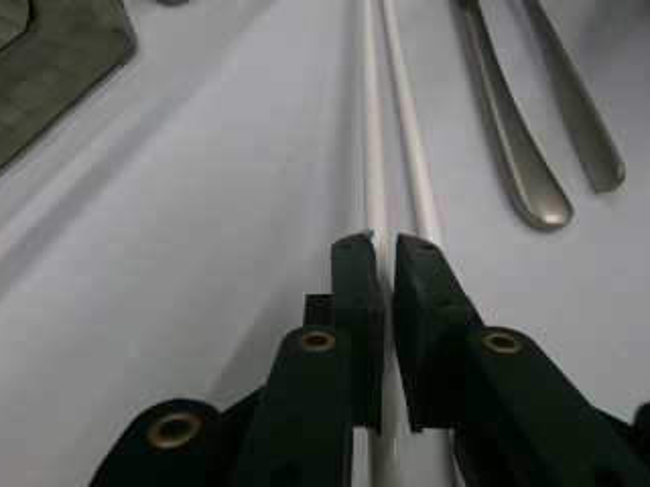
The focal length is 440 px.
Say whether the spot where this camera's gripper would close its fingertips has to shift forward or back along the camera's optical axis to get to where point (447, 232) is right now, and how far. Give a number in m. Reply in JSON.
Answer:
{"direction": "forward", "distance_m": 0.031}

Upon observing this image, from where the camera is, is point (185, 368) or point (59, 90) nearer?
point (185, 368)

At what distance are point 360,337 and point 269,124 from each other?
0.357ft

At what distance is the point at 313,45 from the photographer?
0.18m

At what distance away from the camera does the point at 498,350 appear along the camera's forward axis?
2.46 inches

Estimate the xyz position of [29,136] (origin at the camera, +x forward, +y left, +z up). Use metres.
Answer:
(0.149, 0.098, 0.036)

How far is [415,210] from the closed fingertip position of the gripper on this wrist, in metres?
0.04

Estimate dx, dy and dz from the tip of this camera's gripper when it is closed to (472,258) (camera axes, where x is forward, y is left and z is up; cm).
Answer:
(2.7, -3.2, 0.2)

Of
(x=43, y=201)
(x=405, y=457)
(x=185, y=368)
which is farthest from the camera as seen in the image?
(x=43, y=201)

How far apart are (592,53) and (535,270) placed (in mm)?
113

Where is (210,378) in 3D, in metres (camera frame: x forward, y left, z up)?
(0.121, 0.031, -0.037)

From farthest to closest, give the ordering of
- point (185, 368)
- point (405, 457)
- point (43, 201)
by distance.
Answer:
1. point (43, 201)
2. point (185, 368)
3. point (405, 457)

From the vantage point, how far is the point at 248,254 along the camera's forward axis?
0.14 metres

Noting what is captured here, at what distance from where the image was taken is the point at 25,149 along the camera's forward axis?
5.91 inches

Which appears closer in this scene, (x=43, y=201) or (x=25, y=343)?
(x=25, y=343)

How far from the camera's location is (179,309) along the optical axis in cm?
12.9

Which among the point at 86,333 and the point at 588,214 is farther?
the point at 588,214

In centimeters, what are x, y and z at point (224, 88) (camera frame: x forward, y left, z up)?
(17.0, 3.8, 6.0)

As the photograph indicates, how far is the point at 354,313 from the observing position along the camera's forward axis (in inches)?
2.96

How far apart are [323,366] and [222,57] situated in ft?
0.50

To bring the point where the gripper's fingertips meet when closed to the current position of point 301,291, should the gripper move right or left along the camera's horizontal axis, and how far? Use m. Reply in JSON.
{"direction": "left", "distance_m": 0.022}

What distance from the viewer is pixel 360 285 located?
0.08m

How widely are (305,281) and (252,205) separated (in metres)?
0.03

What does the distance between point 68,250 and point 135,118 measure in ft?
0.18

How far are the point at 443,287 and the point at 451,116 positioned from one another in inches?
4.30

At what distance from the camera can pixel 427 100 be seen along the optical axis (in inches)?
6.66

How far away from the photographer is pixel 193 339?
0.13 metres
